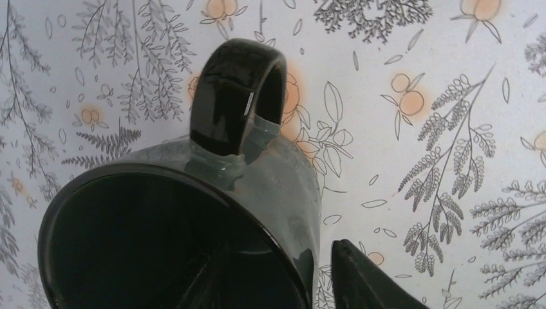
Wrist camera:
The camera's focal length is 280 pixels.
Determine the distance from the spot at (x=116, y=47) to the spot at (x=67, y=276). Use cm.
Answer:
Around 12.3 centimetres
If I'm looking through this camera, how far away is the spot at (x=67, y=276) (cm)?
Answer:
Around 9.4 centimetres
Which of the two, the spot at (x=486, y=286) or the spot at (x=28, y=244), is further from the camera?
Answer:
The spot at (x=28, y=244)
What distance is the spot at (x=79, y=127) from the camera at (cm)?
Answer:
Around 18.1 centimetres
